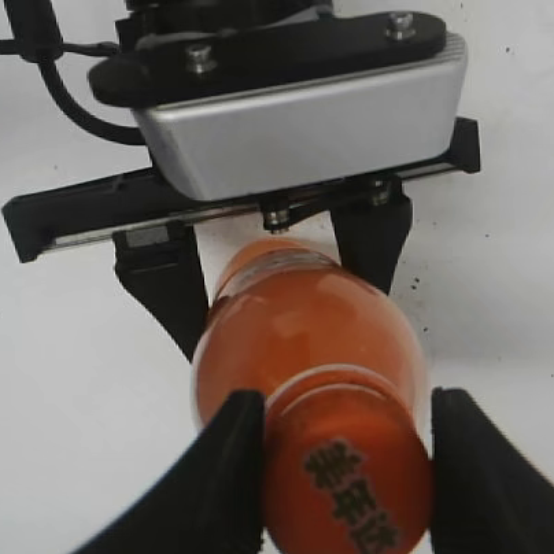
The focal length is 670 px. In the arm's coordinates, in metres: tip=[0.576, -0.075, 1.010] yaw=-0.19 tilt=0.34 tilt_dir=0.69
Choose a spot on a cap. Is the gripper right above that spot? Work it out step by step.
Cap: pixel (346, 501)
Spot straight below the gripper: (350, 444)
Error right in the picture ≈ -0.003 m
Error up in the picture ≈ -0.006 m
Picture right, in the arm's axes = (cos(yaw), sin(yaw)) = (cos(-0.19), sin(-0.19)) = (0.982, -0.189)
Picture up, in the arm's axes = (-sin(yaw), cos(yaw)) = (0.189, 0.982)
Move = error right * picture right + error up * picture up = -0.003 * (0.982, -0.189) + (-0.006) * (0.189, 0.982) = (-0.004, -0.005) m
Goal = tip + move = (0.576, -0.075) + (-0.004, -0.005) = (0.572, -0.080) m
Distance to move = sqrt((-0.004)^2 + (-0.005)^2) = 0.006 m
Lined up (within 0.02 m)? 0.006 < 0.02, so yes
